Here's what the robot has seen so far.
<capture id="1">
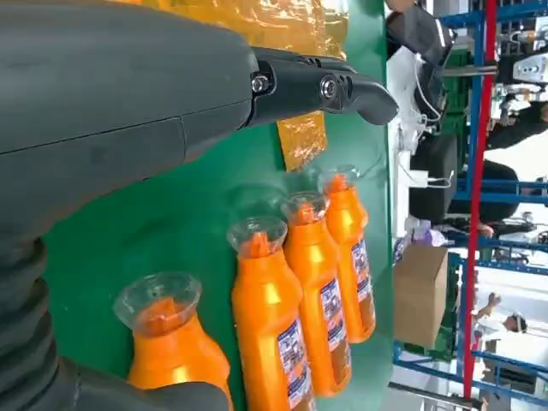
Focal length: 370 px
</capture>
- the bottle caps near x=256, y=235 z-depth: 41.0 cm.
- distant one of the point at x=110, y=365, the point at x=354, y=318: The point at x=354, y=318.
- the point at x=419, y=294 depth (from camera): 99.4 cm.
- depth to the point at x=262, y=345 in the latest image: 41.1 cm.
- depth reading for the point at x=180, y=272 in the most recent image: 37.0 cm.
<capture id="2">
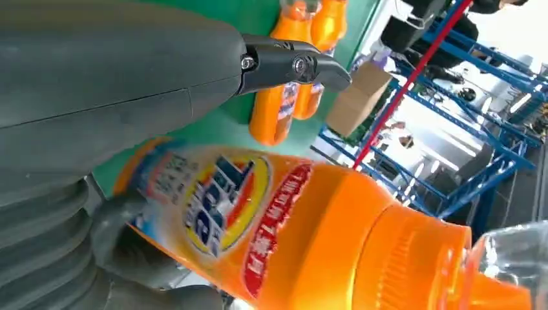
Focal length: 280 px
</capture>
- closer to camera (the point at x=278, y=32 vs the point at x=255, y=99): The point at x=278, y=32.
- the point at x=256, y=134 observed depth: 60.4 cm.
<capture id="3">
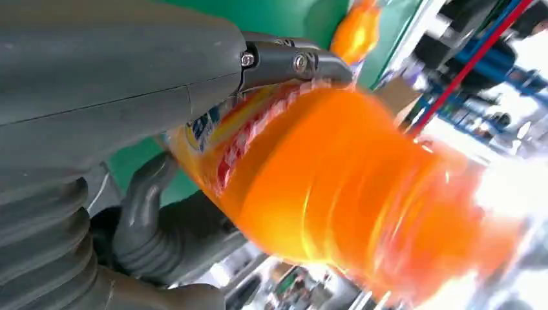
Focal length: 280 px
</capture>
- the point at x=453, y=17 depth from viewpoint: 86.5 cm.
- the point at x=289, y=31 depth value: 43.6 cm.
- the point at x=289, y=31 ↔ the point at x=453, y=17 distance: 72.8 cm.
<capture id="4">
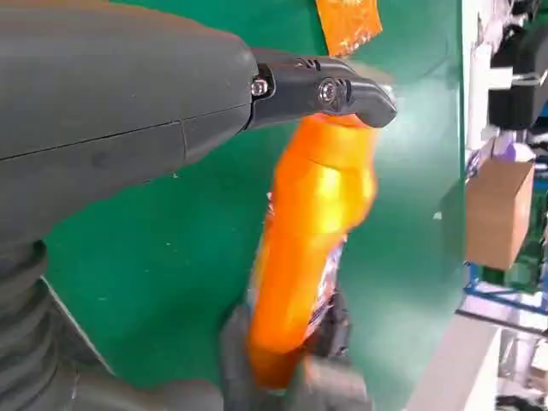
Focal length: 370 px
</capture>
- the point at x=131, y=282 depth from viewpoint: 30.9 cm.
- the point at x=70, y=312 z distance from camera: 27.7 cm.
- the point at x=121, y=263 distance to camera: 30.1 cm.
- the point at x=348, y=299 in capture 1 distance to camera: 59.8 cm.
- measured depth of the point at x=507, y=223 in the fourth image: 87.5 cm.
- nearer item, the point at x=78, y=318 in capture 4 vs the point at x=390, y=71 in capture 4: The point at x=78, y=318 in capture 4.
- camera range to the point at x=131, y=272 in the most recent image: 30.8 cm.
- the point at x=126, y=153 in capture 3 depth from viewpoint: 35.6 cm.
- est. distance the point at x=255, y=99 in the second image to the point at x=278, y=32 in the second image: 15.1 cm.
